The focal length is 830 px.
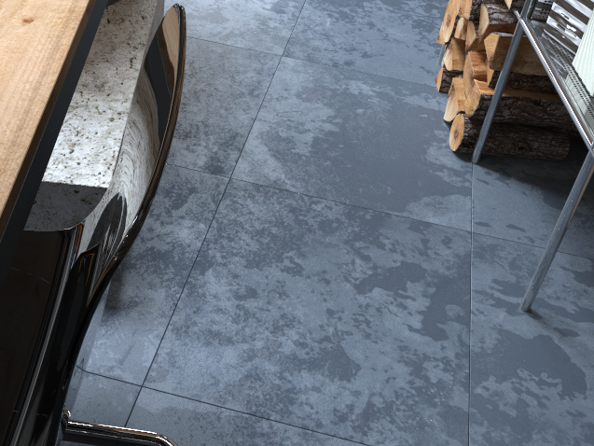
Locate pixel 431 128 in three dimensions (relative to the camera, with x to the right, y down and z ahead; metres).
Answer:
(0.38, -0.27, 2.39)

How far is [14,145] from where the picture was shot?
0.81m

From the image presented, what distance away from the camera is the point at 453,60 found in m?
2.47

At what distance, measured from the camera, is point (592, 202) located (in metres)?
2.22

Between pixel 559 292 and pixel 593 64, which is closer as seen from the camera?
pixel 593 64

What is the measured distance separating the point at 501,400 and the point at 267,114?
3.49ft

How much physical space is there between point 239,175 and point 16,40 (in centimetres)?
112

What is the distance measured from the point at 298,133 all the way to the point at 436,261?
1.87 feet

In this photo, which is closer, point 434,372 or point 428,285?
point 434,372

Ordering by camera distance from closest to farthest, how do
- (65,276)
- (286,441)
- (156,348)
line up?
(65,276)
(286,441)
(156,348)

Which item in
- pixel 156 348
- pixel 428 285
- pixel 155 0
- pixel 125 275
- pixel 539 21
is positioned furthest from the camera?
pixel 155 0

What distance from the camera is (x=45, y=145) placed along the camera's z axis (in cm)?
89

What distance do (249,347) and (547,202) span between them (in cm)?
97

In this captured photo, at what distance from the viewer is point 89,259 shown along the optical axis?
3.43ft

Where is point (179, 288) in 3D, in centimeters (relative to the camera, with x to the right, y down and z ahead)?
(-25, 14, 172)

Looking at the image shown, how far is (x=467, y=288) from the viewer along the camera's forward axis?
187cm

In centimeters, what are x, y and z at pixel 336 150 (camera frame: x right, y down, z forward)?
(10, -19, 223)

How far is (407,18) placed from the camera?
117 inches

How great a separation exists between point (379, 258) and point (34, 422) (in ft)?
3.70

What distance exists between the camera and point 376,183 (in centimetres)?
214

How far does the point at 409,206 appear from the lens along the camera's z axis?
208cm

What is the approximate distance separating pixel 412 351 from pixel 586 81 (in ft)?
2.19

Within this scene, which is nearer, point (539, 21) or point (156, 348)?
point (156, 348)
